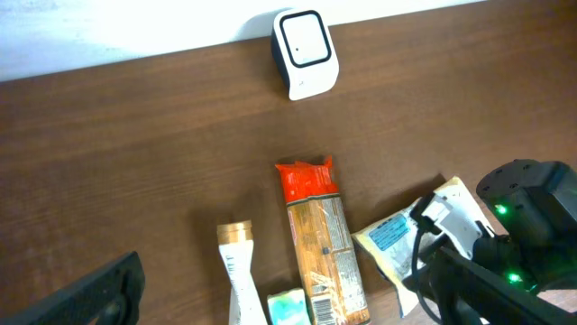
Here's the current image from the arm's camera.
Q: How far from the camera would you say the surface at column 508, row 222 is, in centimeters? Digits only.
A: 27
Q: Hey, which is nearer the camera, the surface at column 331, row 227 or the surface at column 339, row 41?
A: surface at column 331, row 227
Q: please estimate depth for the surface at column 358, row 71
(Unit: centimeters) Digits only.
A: 56
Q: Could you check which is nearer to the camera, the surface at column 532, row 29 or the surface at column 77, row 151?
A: surface at column 77, row 151
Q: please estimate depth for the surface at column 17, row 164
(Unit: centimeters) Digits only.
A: 42
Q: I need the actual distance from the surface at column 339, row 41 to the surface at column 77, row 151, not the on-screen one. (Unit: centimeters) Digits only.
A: 49
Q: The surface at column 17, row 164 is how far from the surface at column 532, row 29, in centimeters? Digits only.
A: 104
